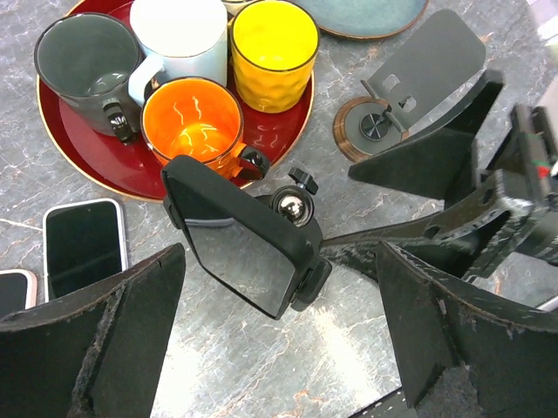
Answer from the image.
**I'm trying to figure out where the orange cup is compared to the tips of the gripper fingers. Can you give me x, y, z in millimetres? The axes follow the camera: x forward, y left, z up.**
[212, 97, 118]

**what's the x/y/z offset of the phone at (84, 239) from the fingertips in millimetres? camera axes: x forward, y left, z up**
[189, 198, -11]

